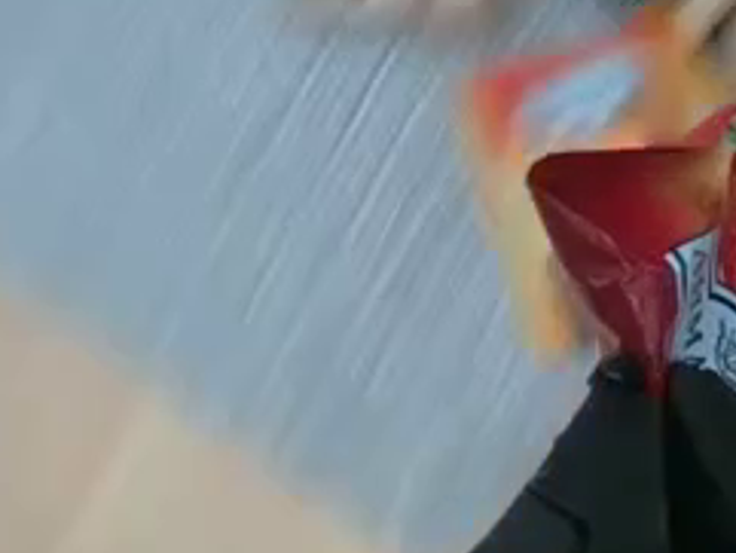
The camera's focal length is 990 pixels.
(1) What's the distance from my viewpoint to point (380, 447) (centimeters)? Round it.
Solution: That's 26 cm.
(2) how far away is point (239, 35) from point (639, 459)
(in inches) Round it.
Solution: About 10 in apart.
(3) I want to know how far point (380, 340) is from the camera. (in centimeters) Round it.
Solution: The camera is 27 cm from point (380, 340).
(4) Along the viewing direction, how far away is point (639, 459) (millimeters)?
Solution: About 78 mm from the camera.
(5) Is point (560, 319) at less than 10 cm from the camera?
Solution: no
